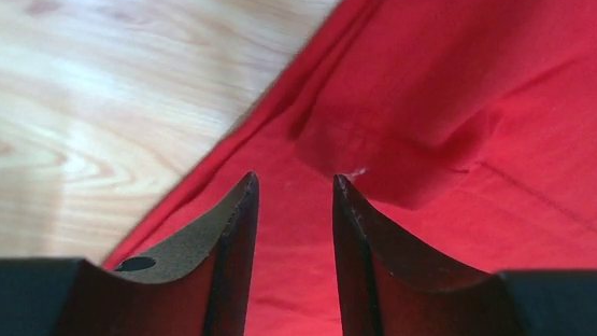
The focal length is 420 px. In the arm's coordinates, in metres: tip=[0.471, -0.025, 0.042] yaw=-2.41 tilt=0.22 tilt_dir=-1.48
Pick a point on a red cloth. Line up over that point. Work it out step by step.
Red cloth: pixel (466, 84)
Going straight down, the gripper lands at: (287, 138)
Error right in the image ≈ 0.063 m
Error up in the image ≈ 0.028 m
Image right, in the arm's axes = (cos(yaw), sin(yaw)) = (cos(-2.41), sin(-2.41)) = (-0.744, -0.668)
Image up, in the arm's axes = (-sin(yaw), cos(yaw)) = (0.668, -0.744)
Move = error right × image right + error up × image up = 0.063 × (-0.744, -0.668) + 0.028 × (0.668, -0.744) = (-0.028, -0.063) m
Goal = tip + move = (0.471, -0.025) + (-0.028, -0.063) = (0.443, -0.088) m
Length of the move = √((-0.028)² + (-0.063)²) = 0.069 m
Lined up before moving (within 0.02 m)? 0.069 ≥ 0.02, so no
